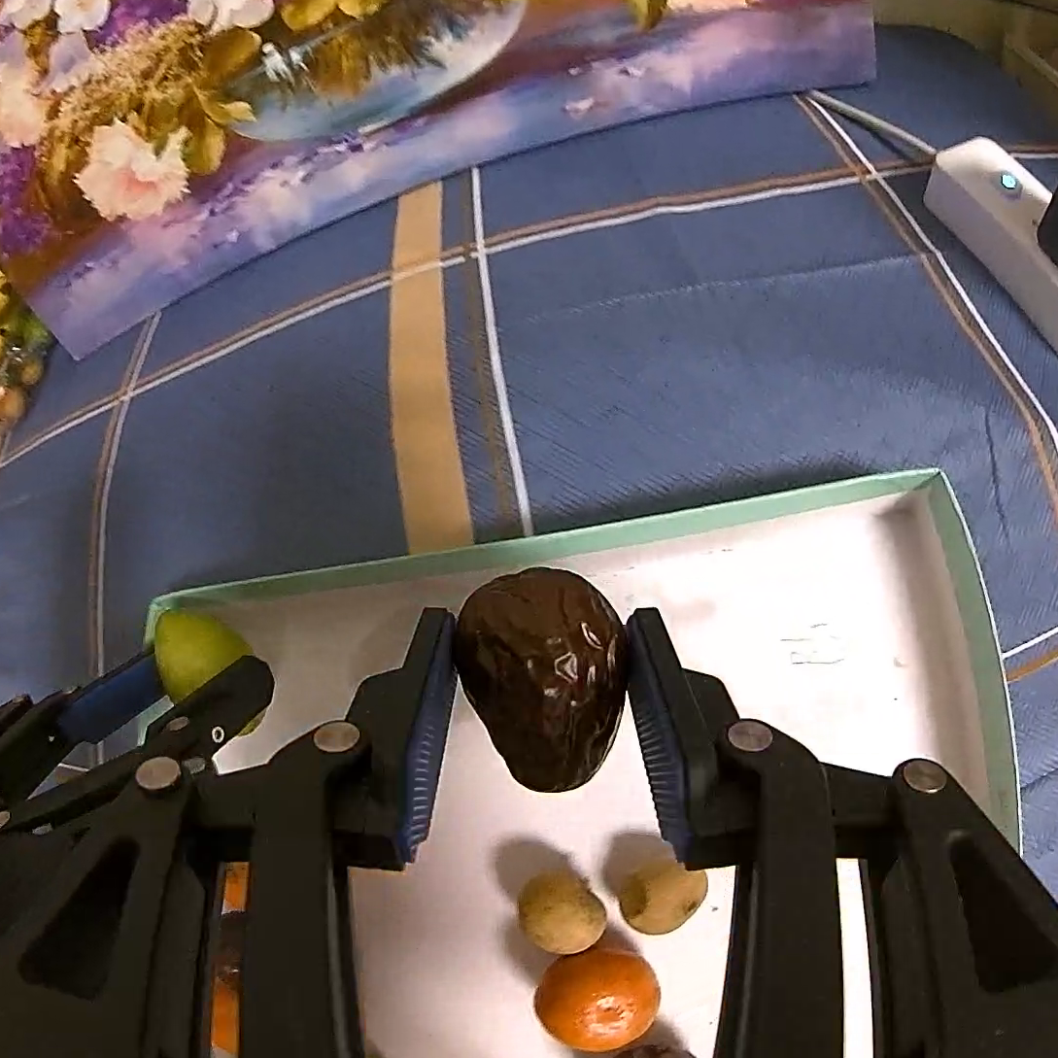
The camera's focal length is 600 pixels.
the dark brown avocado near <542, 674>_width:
0.03 m
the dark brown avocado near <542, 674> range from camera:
0.10 m
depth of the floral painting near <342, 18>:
0.22 m
